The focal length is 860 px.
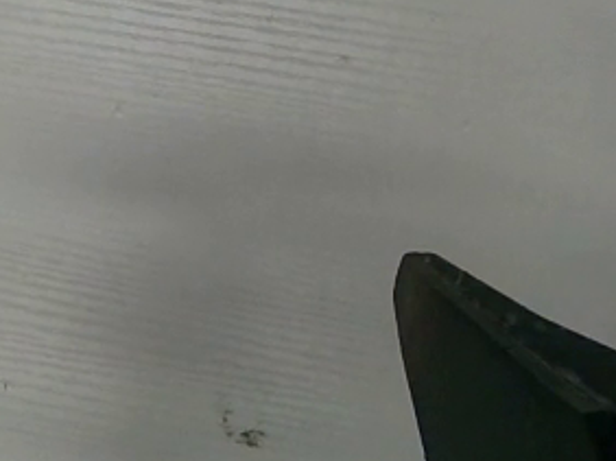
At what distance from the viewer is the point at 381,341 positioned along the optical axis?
294mm

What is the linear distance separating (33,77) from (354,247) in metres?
0.12

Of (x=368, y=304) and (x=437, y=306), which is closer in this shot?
(x=437, y=306)

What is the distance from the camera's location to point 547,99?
28.8 centimetres

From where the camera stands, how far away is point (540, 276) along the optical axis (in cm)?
29.7

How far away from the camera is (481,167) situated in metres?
0.29

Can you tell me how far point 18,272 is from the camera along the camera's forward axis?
27.6 centimetres

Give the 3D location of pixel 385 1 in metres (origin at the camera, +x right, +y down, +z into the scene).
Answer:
(0.025, -0.074, 0.277)

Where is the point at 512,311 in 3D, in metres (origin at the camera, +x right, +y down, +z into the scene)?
(0.026, 0.010, 0.117)

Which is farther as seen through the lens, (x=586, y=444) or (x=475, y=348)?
(x=475, y=348)

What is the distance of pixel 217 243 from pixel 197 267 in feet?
0.03

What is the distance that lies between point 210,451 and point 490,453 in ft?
0.64

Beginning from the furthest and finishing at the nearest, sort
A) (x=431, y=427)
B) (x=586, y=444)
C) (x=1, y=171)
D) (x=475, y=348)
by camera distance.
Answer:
(x=1, y=171) > (x=431, y=427) > (x=475, y=348) > (x=586, y=444)

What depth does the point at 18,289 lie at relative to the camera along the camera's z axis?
27.7 centimetres

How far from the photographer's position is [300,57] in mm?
276

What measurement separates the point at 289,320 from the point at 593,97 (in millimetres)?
123

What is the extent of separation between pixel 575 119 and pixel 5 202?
0.19 meters

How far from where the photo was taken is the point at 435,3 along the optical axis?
0.914 ft

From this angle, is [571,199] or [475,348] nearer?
[475,348]

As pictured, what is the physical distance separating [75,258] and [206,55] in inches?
3.13

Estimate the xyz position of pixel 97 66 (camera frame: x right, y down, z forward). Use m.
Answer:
(-0.068, -0.053, 0.269)

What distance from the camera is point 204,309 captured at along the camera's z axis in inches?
11.22

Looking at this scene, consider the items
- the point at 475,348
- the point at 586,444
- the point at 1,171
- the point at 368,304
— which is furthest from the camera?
the point at 368,304
